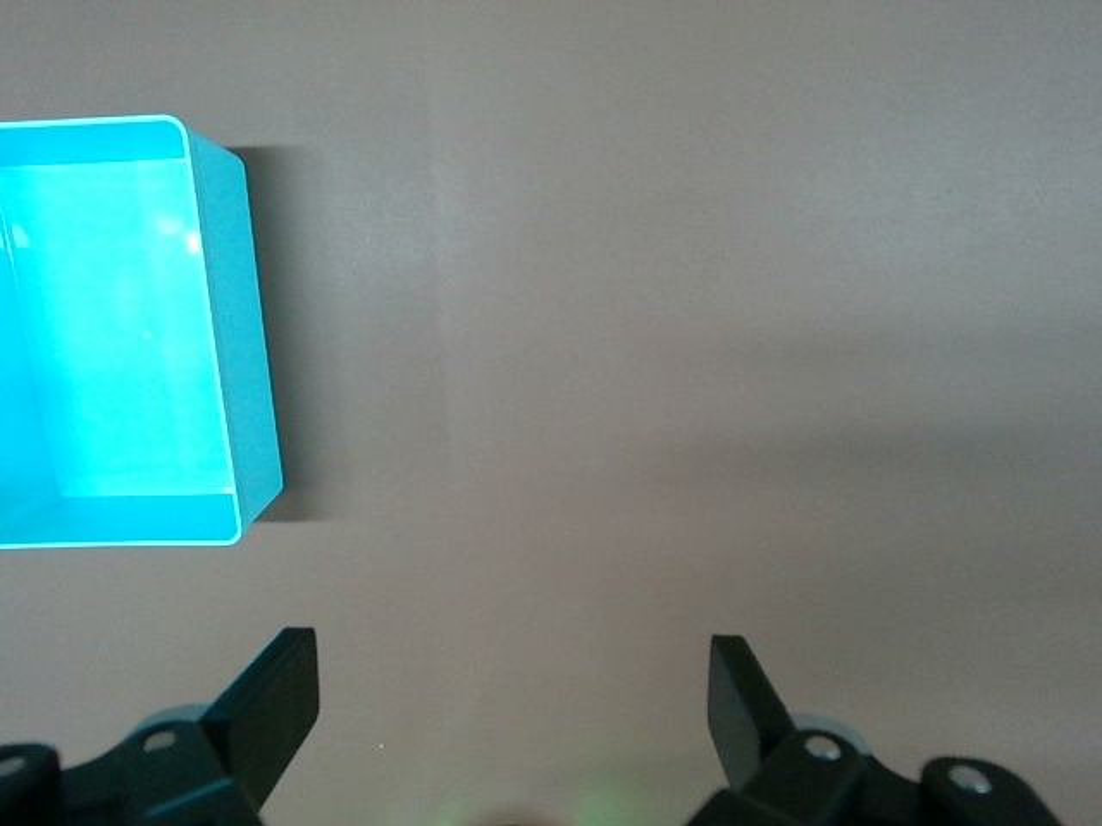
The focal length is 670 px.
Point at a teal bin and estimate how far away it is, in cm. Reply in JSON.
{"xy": [140, 420], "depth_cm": 61.4}
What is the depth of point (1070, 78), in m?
0.526
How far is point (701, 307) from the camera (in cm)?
57.4
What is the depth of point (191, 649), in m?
0.662
